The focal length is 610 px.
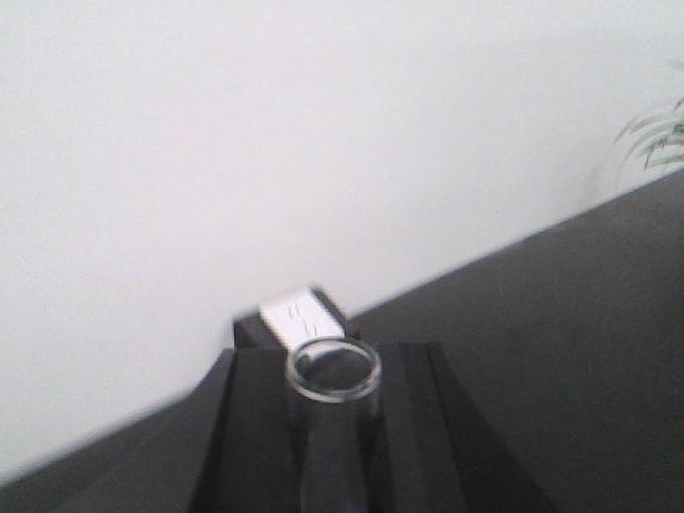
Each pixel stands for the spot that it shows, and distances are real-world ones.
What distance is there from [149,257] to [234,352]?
0.60 m

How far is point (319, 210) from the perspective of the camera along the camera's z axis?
0.85 m

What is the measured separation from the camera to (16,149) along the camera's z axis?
22.47 inches

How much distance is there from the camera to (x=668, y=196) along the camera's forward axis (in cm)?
154.0

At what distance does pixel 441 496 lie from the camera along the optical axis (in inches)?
3.21

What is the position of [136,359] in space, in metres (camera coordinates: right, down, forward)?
(-0.234, 0.118, 0.700)

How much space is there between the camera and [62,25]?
1.898 feet

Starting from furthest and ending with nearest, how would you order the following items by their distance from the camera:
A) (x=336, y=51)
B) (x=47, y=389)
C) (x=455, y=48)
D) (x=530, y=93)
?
(x=530, y=93) > (x=455, y=48) > (x=336, y=51) > (x=47, y=389)

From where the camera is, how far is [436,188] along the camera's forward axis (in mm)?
1035

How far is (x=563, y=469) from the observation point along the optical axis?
1.882ft

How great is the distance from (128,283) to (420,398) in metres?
0.62

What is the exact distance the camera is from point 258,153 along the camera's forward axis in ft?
2.51

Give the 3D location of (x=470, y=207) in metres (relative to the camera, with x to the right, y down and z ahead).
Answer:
(0.233, -0.089, 1.115)

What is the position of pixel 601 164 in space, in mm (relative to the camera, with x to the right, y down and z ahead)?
(614, -219, 1465)

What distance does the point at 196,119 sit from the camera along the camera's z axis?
0.70 metres

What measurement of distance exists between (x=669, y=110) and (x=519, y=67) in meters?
0.80

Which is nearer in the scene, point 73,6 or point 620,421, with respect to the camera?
point 73,6

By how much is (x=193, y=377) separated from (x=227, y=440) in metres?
0.70

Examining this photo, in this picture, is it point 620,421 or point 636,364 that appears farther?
point 636,364

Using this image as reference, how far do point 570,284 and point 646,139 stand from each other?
823 millimetres

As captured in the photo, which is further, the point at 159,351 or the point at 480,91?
the point at 480,91

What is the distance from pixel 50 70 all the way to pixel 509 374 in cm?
59.9

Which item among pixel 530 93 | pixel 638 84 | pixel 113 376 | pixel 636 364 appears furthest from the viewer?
pixel 638 84
